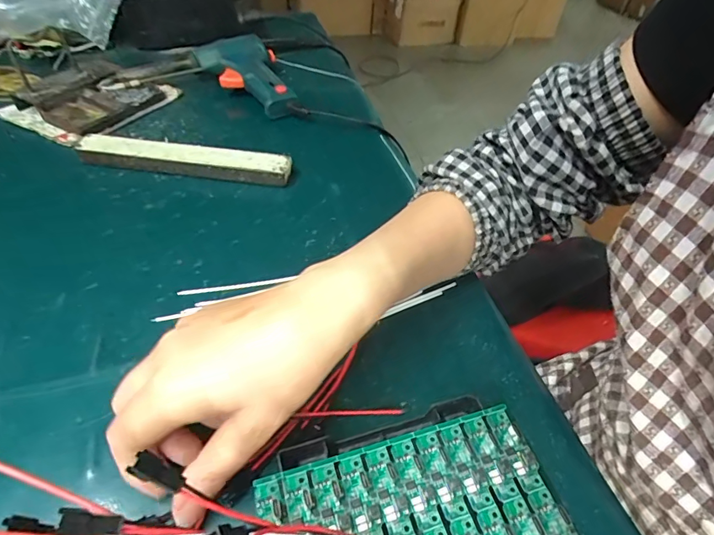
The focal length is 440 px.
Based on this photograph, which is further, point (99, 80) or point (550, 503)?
point (99, 80)

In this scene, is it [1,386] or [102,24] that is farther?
[102,24]

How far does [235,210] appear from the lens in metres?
0.401

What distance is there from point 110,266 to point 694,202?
0.382 metres

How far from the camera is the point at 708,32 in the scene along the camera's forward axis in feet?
0.824

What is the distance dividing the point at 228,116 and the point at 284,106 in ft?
0.236

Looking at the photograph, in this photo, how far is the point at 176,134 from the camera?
0.482m

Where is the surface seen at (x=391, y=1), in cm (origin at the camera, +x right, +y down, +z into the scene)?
(19.6, -148.3, 247.1)

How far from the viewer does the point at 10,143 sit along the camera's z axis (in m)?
0.454

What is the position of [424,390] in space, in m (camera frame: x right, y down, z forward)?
(0.044, 0.080, 0.280)

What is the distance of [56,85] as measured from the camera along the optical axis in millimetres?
491

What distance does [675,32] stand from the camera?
25.4cm

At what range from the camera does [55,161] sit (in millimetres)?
438

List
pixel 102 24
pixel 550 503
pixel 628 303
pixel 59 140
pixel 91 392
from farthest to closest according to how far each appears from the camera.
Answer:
pixel 102 24 > pixel 59 140 > pixel 91 392 > pixel 628 303 > pixel 550 503

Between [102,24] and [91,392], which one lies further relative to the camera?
[102,24]

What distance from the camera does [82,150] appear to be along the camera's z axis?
1.410 feet

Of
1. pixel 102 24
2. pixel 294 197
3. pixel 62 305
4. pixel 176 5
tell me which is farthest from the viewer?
pixel 176 5

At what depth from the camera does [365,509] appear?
8.18 inches

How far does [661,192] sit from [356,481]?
21.5 centimetres

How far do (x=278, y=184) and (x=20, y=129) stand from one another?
28.4 centimetres

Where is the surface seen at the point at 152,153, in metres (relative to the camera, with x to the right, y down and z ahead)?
(-0.193, -0.108, 0.424)

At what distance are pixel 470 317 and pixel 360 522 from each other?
0.162 metres
